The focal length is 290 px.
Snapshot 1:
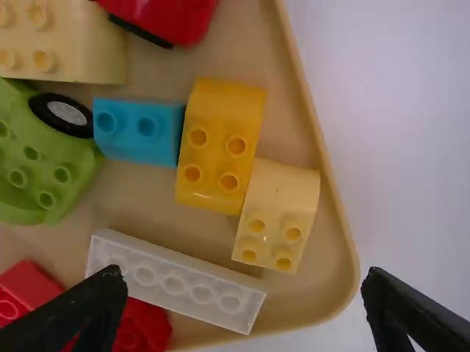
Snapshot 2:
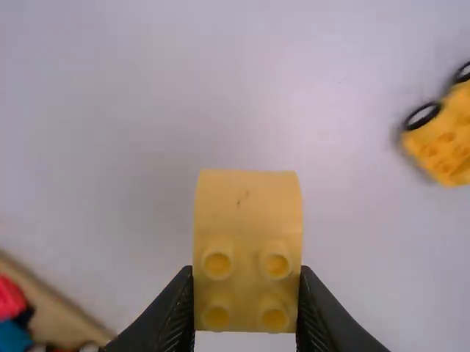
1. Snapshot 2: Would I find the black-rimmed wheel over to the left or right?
right
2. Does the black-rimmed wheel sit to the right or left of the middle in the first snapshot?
left
